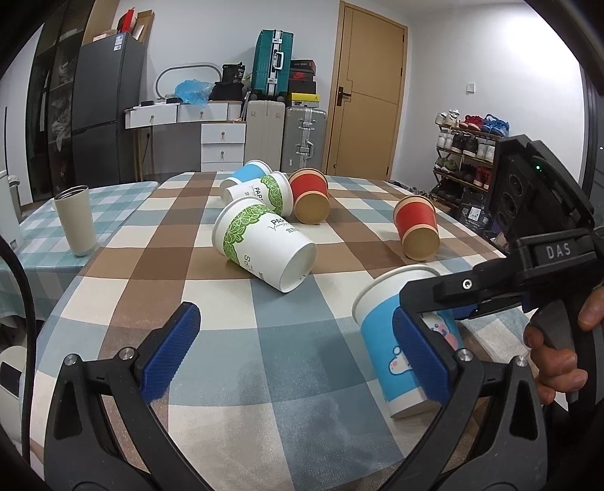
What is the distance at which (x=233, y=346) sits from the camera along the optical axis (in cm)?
16.7

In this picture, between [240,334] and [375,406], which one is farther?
[240,334]

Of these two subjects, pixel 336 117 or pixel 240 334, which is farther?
pixel 336 117

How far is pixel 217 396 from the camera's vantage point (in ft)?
0.409

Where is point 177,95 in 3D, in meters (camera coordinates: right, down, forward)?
(-1.126, -1.358, 1.666)

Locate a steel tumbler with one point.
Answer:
[75,218]

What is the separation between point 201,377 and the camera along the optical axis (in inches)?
5.34

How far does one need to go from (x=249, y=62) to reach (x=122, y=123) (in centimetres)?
133.6

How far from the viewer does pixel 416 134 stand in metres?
2.495

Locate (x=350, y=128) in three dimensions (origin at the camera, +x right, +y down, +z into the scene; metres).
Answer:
(0.663, -1.366, 2.582)

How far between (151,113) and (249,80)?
0.989 m

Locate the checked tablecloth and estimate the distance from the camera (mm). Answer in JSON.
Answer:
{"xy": [264, 340], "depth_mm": 177}

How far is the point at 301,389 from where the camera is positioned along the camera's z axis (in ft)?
0.458

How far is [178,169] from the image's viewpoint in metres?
2.122

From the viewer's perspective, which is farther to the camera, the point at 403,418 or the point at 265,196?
the point at 265,196

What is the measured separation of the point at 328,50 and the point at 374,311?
296.3 cm

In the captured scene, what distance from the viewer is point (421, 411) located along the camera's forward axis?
108 mm

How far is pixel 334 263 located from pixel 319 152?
5.983ft

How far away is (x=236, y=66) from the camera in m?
1.678
